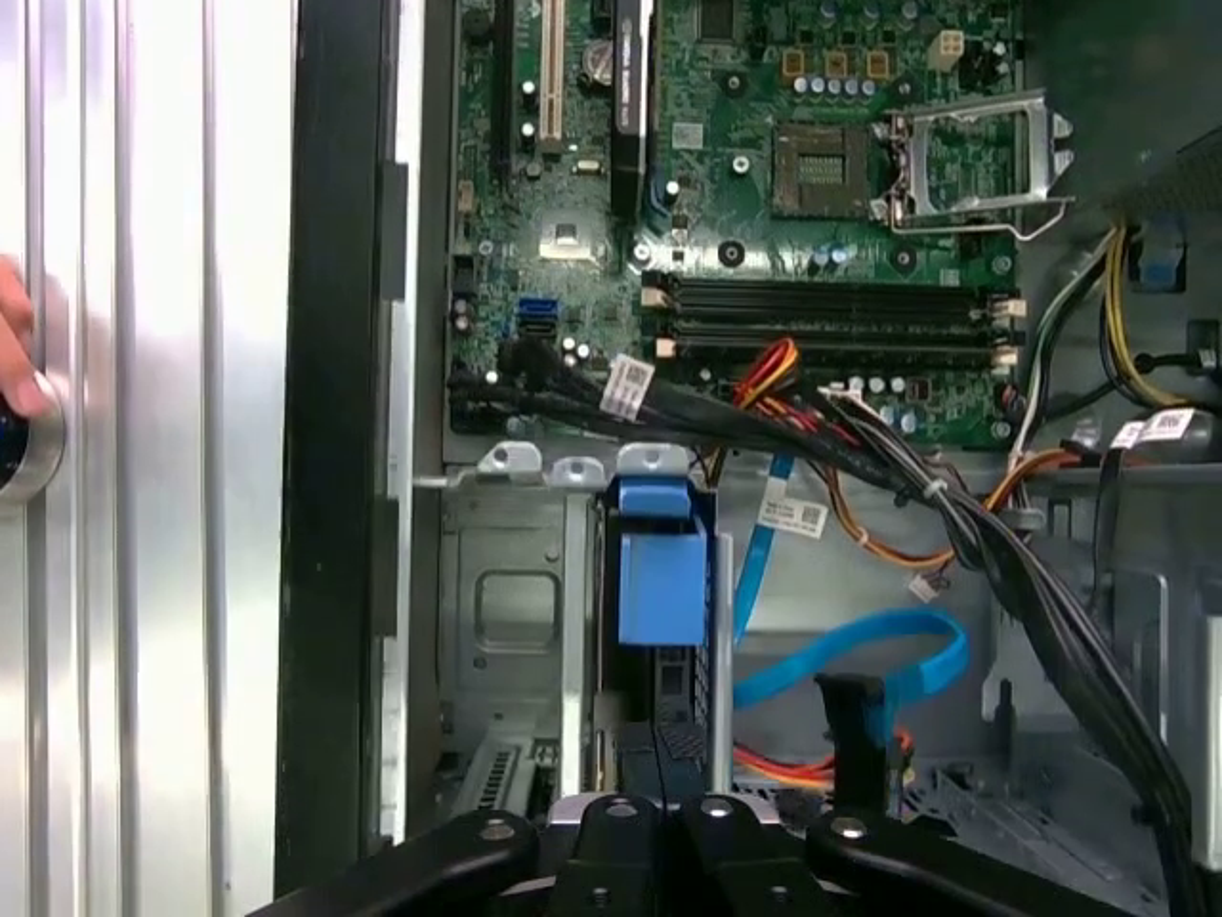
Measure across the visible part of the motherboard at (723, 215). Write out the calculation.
Real size ≈ 22.3 cm
Opposite edges: (454, 207), (971, 224)
Size in pixels = √((971 - 454)² + (224 - 207)²) = 517 px
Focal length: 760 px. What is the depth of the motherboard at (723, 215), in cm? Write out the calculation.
Depth = focal length · real size / size in pixels = 760 · 22.3 / 517 = 32.8 cm
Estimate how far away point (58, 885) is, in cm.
33.8
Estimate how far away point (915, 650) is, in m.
0.341
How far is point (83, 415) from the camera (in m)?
0.340
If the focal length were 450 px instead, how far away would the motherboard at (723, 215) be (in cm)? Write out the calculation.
Depth = focal length · real size / size in pixels = 450 · 22.3 / 517 = 19.4 cm
